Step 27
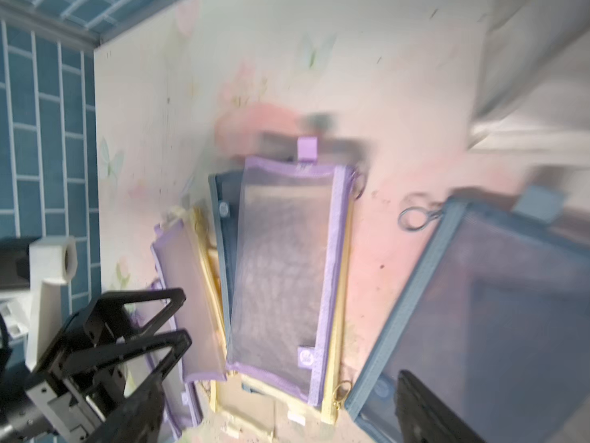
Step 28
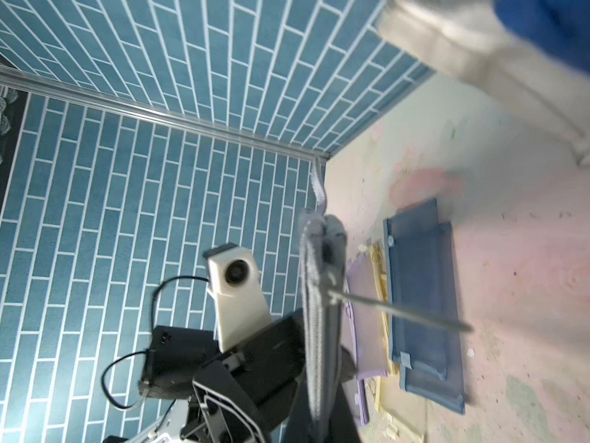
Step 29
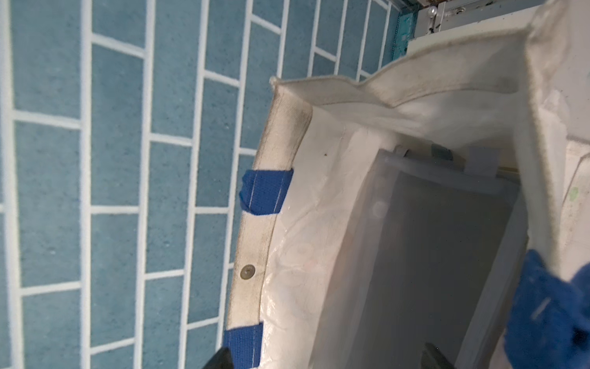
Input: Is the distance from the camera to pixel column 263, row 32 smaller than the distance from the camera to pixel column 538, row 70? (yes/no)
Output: no
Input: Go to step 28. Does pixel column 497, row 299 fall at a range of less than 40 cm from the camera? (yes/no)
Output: yes
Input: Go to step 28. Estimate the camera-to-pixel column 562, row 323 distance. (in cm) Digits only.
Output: 21.0
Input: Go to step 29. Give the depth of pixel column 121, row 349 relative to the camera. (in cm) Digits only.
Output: 26.3
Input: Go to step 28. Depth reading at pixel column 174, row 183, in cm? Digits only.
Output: 77.6
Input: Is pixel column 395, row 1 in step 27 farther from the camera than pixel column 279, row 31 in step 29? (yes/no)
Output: no
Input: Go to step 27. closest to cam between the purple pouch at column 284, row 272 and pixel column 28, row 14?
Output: purple pouch at column 284, row 272
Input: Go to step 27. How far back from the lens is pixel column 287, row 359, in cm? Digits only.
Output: 29.3
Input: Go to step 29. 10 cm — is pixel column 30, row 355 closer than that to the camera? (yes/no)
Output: no
